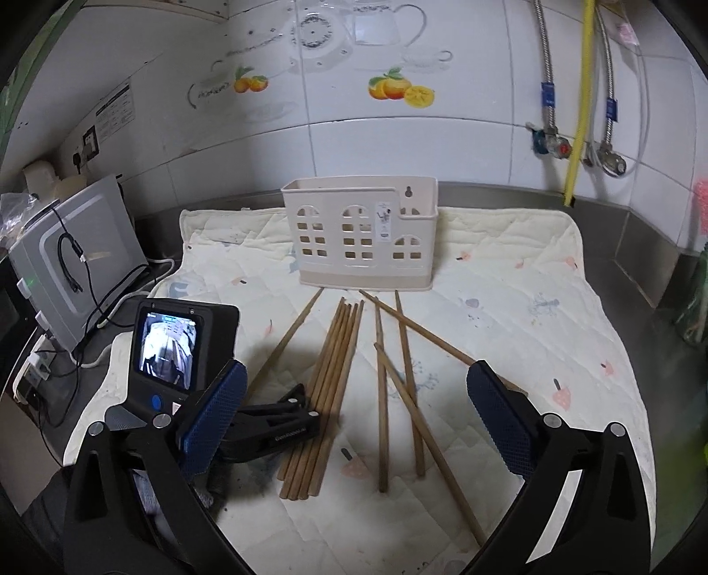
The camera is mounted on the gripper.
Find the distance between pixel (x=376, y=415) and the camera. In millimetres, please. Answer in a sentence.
The camera sees pixel (x=376, y=415) at a depth of 224 millimetres.
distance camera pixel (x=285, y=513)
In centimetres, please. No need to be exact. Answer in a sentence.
From the lens, pixel (x=285, y=513) is about 15 centimetres away.
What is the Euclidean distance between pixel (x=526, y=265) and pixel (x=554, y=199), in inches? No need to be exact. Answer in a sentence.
Taking depth into account, pixel (x=526, y=265) and pixel (x=554, y=199) are 5 inches apart.
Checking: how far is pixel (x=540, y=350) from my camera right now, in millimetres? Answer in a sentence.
In this image, the depth of pixel (x=540, y=350) is roughly 253 millimetres.
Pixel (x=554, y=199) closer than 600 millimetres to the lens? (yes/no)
yes
